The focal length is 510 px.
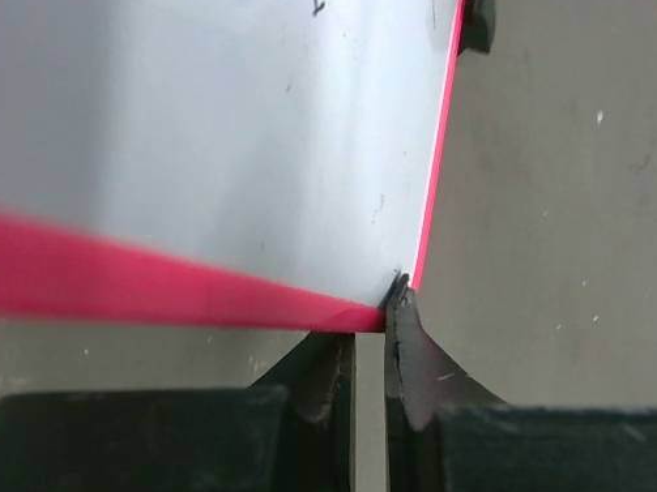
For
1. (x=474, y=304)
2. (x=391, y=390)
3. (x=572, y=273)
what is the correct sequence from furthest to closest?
(x=572, y=273)
(x=474, y=304)
(x=391, y=390)

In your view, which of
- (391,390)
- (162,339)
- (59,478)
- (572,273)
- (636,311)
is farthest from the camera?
(636,311)

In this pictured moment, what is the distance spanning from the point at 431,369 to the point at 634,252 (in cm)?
24.3

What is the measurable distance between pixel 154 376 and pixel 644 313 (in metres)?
0.262

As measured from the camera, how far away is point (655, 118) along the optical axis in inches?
11.15

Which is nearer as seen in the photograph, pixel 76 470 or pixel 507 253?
pixel 76 470

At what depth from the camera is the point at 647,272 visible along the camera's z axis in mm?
280

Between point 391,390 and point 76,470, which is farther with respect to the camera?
point 391,390

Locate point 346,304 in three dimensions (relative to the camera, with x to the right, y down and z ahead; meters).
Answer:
(0.004, 0.014, 0.121)

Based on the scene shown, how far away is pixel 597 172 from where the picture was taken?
25.8cm

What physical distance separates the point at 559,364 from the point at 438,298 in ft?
0.282

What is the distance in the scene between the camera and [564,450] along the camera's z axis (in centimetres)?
3.1

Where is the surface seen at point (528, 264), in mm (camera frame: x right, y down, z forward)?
(94, 9, 233)

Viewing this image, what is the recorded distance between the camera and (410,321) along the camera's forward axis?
0.116 m

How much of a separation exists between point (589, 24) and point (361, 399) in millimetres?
257

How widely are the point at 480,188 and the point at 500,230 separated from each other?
0.073 feet

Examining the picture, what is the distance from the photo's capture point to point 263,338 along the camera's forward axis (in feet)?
0.575

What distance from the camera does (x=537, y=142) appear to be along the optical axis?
236 mm

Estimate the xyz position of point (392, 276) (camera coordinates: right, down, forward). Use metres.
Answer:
(0.019, 0.009, 0.149)

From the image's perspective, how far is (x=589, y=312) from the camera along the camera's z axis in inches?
10.02

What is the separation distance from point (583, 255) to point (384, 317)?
17.1 centimetres

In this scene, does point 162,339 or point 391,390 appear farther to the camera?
point 162,339

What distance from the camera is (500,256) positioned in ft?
0.738
